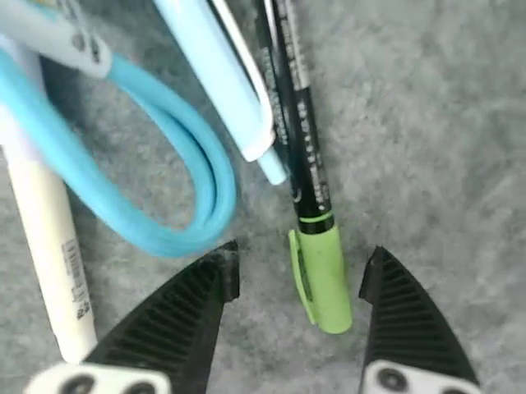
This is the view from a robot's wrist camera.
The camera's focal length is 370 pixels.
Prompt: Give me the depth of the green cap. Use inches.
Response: About 4.5 inches.

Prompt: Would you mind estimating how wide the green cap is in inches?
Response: About 0.6 inches.

